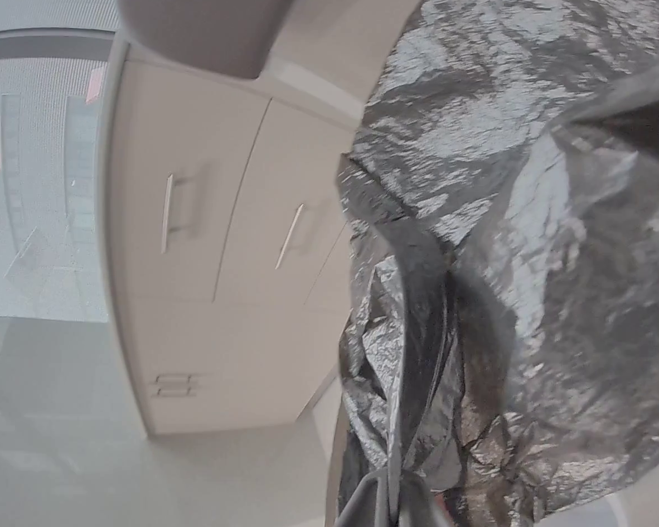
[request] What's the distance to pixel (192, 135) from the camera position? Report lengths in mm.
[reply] 428 mm.
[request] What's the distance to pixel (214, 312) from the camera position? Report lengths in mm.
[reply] 684 mm.
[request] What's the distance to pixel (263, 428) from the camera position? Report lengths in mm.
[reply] 1189 mm.
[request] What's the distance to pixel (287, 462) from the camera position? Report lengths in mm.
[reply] 1097 mm.
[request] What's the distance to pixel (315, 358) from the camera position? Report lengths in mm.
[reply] 942 mm.
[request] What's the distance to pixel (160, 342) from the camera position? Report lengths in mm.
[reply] 694 mm.
